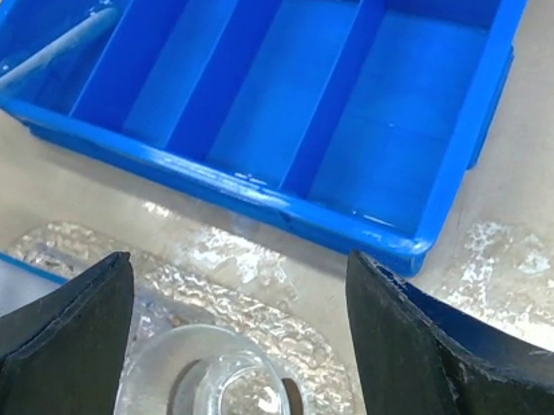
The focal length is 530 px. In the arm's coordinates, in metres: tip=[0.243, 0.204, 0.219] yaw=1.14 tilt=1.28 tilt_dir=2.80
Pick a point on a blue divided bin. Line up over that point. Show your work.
Blue divided bin: pixel (301, 67)
Where the gripper would land: (335, 347)
Error right in the picture: about -0.010 m
Error up in the picture: about 0.201 m
Picture right, in the arm's axes = (cos(yaw), sin(yaw)) = (cos(1.14), sin(1.14)) = (0.418, 0.909)
Picture up, in the arm's axes = (-sin(yaw), cos(yaw)) = (-0.909, 0.418)
Move = error right * picture right + error up * picture up = -0.010 * (0.418, 0.909) + 0.201 * (-0.909, 0.418) = (-0.187, 0.075) m
New position = tip + move = (0.243, 0.204) + (-0.187, 0.075) = (0.056, 0.279) m
Distance to move = sqrt((-0.187)^2 + 0.075^2) = 0.201 m
Lined up to begin with (within 0.02 m)? 0.201 >= 0.02, so no
